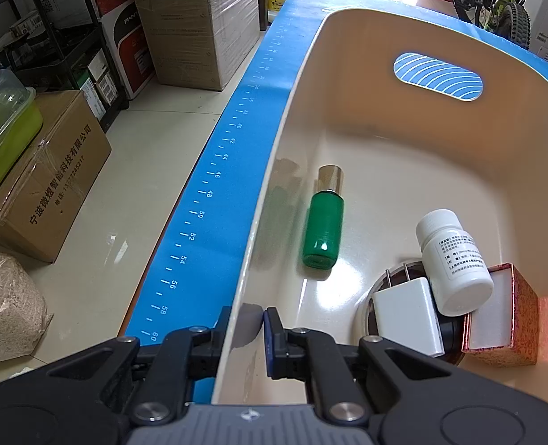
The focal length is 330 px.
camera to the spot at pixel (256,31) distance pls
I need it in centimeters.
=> 106.5 centimeters
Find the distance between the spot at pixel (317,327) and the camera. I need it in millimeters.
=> 200 millimeters
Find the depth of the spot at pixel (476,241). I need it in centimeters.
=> 23.1 centimeters
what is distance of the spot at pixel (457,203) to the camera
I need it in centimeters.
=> 24.8 centimeters
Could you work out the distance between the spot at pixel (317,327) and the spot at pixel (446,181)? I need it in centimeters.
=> 16.8 centimeters
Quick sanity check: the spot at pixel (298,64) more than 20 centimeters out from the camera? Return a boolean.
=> true
